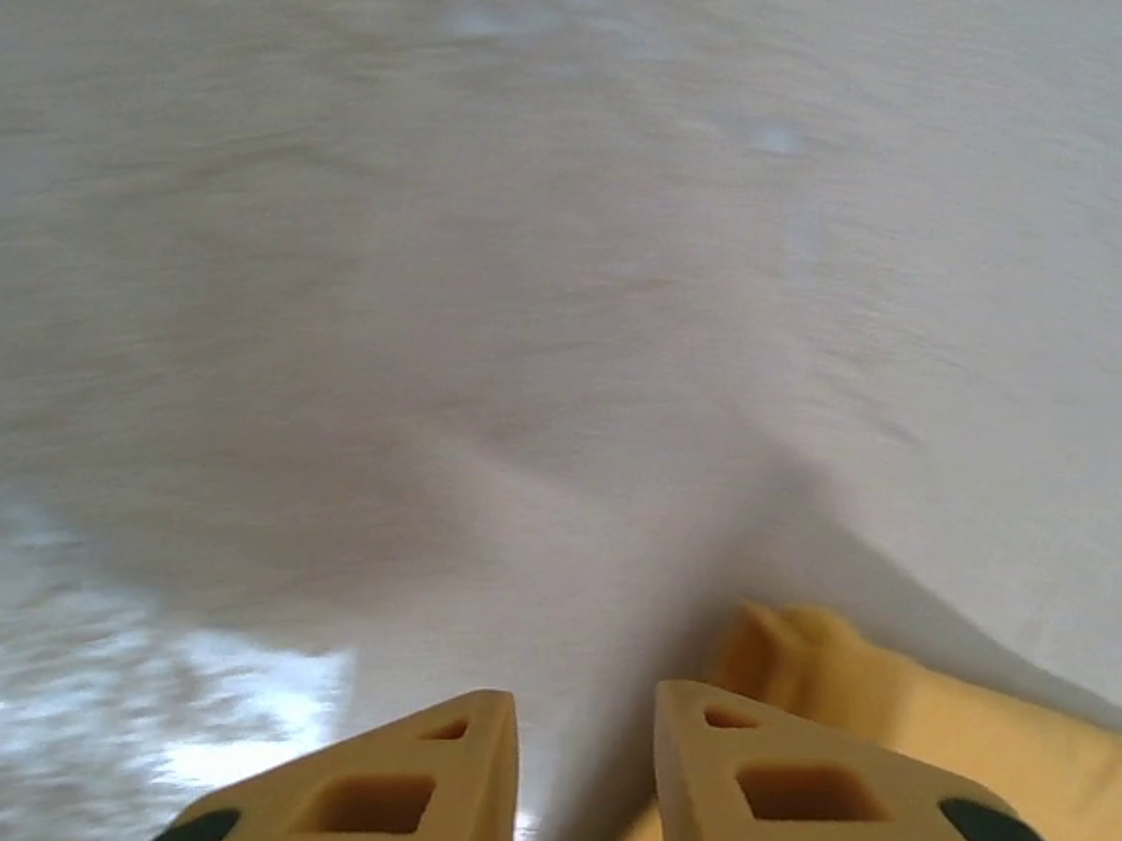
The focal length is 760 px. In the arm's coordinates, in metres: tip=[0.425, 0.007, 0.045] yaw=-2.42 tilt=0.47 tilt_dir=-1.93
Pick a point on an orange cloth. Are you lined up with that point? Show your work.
Orange cloth: pixel (1117, 804)
Spot straight below the gripper: (511, 628)
Offset right in the image ≈ 0.148 m
Offset up in the image ≈ -0.071 m
Image right, in the arm's axes = (cos(yaw), sin(yaw)) = (cos(-2.42), sin(-2.42)) = (-0.751, -0.661)
Image up, in the arm's axes = (-sin(yaw), cos(yaw)) = (0.661, -0.751)
Move = offset right × image right + offset up × image up = 0.148 × (-0.751, -0.661) + (-0.071) × (0.661, -0.751) = (-0.158, -0.045) m
Target = tip + move = (0.425, 0.007) + (-0.158, -0.045) = (0.267, -0.038) m
Distance to move = √((-0.158)² + (-0.045)²) = 0.164 m
Lined up (within 0.02 m)? 0.164 ≥ 0.02, so no
